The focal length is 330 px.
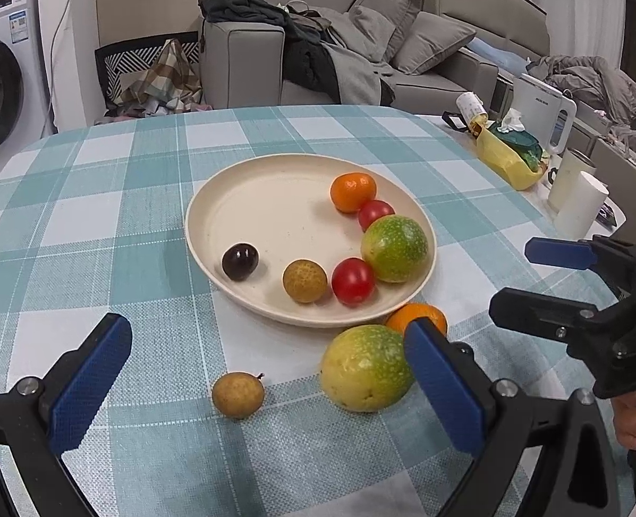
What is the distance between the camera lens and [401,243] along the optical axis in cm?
24.3

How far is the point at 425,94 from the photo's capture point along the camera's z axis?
4.464 ft

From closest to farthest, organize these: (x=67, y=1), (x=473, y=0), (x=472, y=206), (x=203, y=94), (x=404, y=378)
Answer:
1. (x=404, y=378)
2. (x=472, y=206)
3. (x=67, y=1)
4. (x=203, y=94)
5. (x=473, y=0)

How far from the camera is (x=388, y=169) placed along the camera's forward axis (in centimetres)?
43.7

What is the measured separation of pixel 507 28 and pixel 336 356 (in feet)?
10.772

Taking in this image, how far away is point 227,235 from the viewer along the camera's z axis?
0.291m

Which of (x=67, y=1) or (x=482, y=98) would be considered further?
(x=482, y=98)

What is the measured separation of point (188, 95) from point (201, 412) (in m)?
1.620

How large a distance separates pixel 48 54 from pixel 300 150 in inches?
45.29

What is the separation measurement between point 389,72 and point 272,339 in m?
1.430

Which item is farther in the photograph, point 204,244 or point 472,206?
point 472,206

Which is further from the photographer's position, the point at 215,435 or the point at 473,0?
the point at 473,0

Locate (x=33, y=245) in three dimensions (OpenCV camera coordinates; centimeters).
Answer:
(-28.7, -0.4, 24.0)

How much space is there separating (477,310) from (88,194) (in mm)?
437

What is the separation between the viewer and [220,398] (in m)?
0.172

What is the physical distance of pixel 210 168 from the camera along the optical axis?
379 mm

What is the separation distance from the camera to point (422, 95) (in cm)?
136.1

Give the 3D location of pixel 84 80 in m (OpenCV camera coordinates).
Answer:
(-0.981, -0.752, 0.978)

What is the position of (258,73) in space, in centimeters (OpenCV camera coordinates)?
(-20.0, -67.0, 103.5)

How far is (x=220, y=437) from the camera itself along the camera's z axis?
0.174 metres

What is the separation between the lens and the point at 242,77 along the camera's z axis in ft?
3.369

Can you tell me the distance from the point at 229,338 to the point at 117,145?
0.367 m

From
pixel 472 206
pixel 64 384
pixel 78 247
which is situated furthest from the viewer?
pixel 472 206
